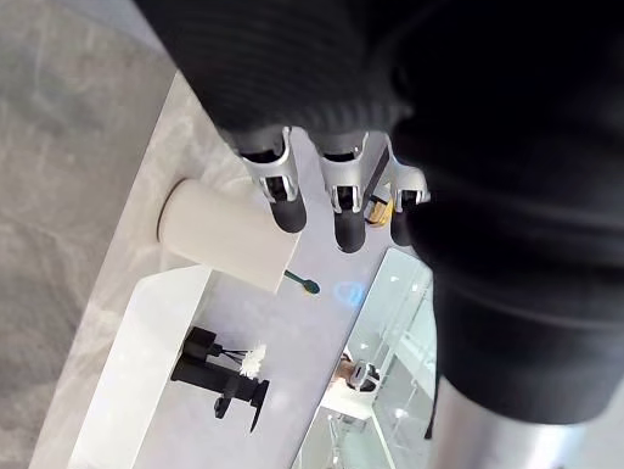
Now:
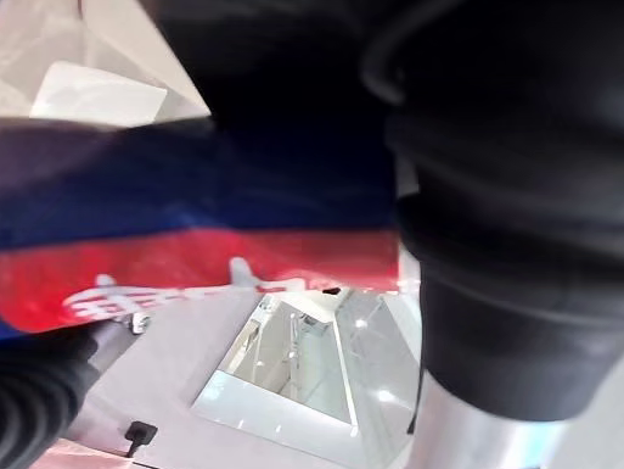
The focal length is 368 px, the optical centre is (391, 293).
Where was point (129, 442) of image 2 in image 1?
out of view
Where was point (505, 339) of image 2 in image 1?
on the gripper
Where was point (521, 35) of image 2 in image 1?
on the gripper
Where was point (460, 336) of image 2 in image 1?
on the gripper
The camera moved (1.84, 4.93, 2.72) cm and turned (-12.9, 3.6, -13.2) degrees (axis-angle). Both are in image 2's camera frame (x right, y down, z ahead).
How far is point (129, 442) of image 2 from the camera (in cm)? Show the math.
In image 1: out of view, so can't triangulate
Depth by eye ≈ 89.4 cm
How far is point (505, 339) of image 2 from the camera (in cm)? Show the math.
In image 1: it moves with the camera, so can't triangulate
Depth by eye ≈ 7.3 cm
